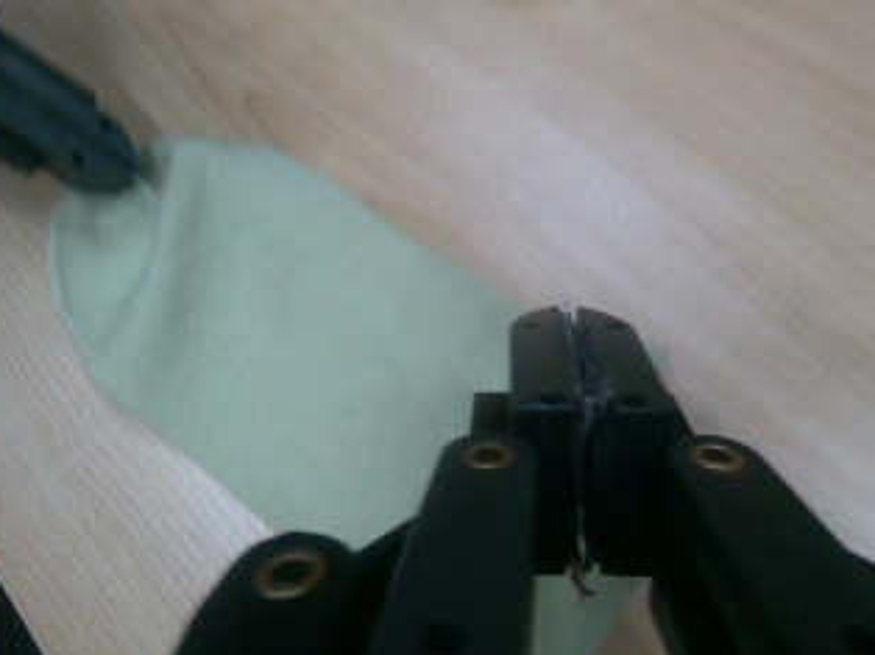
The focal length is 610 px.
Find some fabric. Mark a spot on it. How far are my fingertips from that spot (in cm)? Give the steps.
Where the fingertips would meet: pixel (554, 369), depth ~ 11.2 cm
Fabric: pixel (288, 335), depth ~ 15.4 cm
Ahead = object depth - fingertip depth = 15.4 - 11.2 = 4.2 cm
Right of the fingertips ~ -6.4 cm
Down from the fingertips ~ -0.6 cm
Straight-line distance = sqrt(ahead**2 + right**2 + down**2) = sqrt(4.2**2 + (-6.4)**2 + (-0.6)**2) = 7.7 cm
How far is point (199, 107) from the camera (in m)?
0.18
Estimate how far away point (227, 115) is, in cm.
18.1
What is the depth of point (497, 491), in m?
0.07
